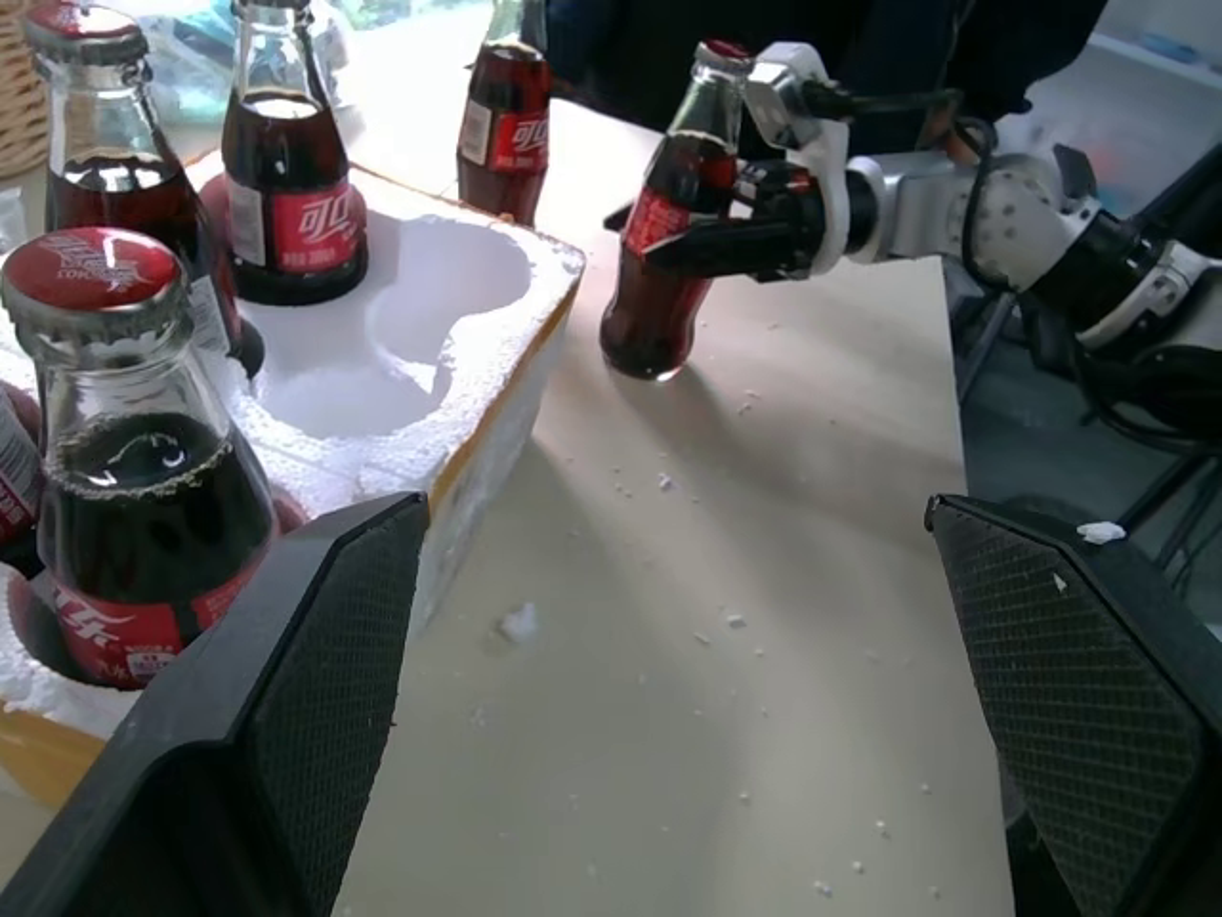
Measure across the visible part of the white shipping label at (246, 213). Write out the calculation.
Real size ≈ 2.7 cm
Edges: (245, 187), (248, 260)
Size in the image = √((248 − 245)² + (260 − 187)²) = 73 px
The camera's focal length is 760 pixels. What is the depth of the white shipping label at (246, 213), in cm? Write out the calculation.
Depth = focal length × real size / size in the image = 760 × 2.7 / 73 = 28.1 cm
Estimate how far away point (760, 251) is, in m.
0.370
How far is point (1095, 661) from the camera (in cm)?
6.8
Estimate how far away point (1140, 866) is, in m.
0.062
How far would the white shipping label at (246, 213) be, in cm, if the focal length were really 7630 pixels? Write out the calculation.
Depth = focal length × real size / size in the image = 7630 × 2.7 / 73 = 282.2 cm
